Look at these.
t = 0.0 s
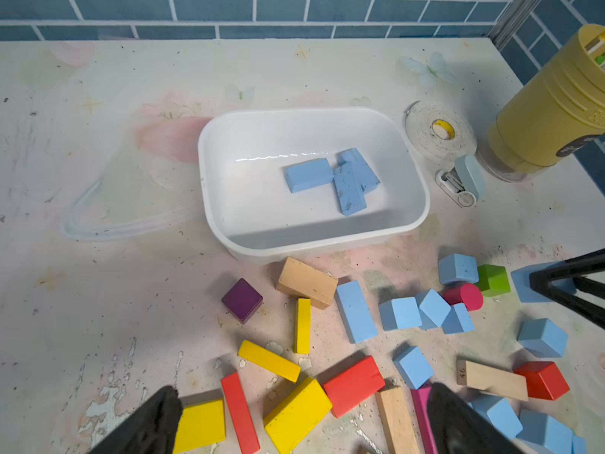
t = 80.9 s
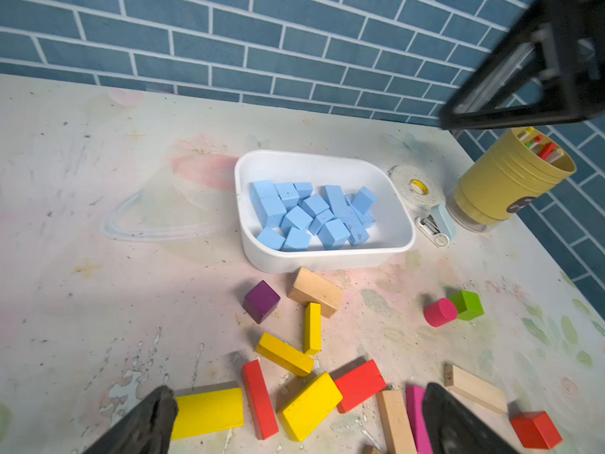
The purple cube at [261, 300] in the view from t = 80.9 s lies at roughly 10.7 inches from the camera.
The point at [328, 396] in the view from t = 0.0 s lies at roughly 9.3 inches from the camera.
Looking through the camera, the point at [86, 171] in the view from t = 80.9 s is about 12.9 inches away.
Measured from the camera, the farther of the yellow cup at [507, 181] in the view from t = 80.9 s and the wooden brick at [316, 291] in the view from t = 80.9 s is the yellow cup.
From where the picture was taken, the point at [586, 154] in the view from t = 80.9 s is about 21.9 inches away.
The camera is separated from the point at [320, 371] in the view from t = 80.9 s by 10.8 inches.
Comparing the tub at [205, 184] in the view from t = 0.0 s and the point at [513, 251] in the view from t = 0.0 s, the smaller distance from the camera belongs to the tub at [205, 184] in the view from t = 0.0 s.
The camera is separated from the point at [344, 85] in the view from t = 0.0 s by 17.6 inches.
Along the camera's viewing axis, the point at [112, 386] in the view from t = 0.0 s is 8.7 inches out.
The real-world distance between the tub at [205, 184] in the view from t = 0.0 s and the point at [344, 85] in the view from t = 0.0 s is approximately 12.5 inches.
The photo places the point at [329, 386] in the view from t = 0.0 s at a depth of 9.4 inches.
